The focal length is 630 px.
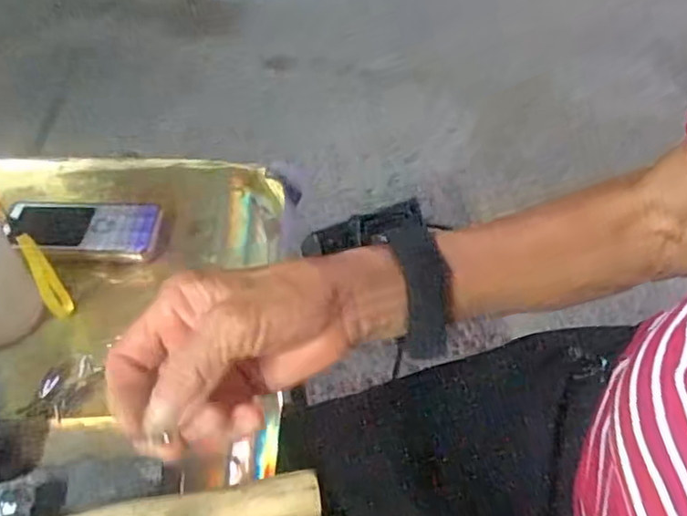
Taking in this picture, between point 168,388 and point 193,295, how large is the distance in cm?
4.2

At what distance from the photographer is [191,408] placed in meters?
0.26

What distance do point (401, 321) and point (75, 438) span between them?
225mm

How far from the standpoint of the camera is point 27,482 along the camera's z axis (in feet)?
1.03

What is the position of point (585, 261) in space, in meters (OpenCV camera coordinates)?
(0.129, 0.002, 0.332)

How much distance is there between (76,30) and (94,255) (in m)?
1.33

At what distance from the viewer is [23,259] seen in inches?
16.37

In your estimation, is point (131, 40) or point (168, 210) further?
point (131, 40)

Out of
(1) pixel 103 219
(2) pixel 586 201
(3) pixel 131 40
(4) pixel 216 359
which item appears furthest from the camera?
(3) pixel 131 40

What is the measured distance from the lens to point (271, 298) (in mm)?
264

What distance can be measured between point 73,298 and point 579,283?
0.35 m

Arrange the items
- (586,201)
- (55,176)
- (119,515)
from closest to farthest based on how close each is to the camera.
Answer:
(119,515), (586,201), (55,176)

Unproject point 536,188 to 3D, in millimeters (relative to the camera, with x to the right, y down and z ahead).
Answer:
(433, -156, 1399)

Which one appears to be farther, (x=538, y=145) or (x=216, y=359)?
(x=538, y=145)

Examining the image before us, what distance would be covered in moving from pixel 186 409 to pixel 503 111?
51.84 inches

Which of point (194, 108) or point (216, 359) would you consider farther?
point (194, 108)

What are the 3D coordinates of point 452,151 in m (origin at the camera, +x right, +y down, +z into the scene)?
(0.242, -0.237, 1.394)

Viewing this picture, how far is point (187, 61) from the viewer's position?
1641 mm

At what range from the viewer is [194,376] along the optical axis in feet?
0.84

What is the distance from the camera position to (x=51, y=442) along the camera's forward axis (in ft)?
1.28

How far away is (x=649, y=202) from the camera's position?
0.33m

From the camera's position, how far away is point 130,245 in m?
0.48

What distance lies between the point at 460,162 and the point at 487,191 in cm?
8.8
